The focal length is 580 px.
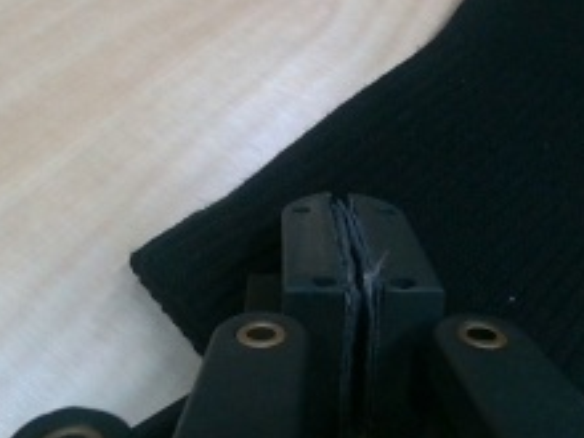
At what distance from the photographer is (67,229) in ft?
0.40

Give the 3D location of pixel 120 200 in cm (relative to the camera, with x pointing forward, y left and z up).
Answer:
(12.7, 3.8, 0.4)

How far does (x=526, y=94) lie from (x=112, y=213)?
0.327 feet

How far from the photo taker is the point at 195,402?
0.197ft

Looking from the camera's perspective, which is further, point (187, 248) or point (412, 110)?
point (412, 110)

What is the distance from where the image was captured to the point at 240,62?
0.15 metres

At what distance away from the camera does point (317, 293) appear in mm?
77

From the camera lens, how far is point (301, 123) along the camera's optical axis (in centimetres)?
13.9

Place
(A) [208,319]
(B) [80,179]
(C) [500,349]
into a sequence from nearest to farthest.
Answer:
(C) [500,349], (A) [208,319], (B) [80,179]

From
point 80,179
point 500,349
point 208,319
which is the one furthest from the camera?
point 80,179

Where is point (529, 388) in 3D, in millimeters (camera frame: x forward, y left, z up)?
(63, -26, -19)

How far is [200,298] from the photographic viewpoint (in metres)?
0.10

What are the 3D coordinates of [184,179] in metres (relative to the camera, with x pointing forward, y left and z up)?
(0.130, 0.024, 0.009)

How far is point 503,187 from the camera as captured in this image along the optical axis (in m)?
0.12

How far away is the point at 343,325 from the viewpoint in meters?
0.08

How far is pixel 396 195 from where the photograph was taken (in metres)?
0.12

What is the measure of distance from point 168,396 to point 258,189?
43 mm

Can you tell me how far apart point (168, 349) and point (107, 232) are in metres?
0.03

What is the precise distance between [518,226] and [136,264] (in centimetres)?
7.4

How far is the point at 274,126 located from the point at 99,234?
0.157 ft

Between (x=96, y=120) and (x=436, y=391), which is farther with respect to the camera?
(x=96, y=120)

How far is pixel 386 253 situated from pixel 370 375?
0.02m

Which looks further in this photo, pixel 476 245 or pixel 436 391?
pixel 476 245
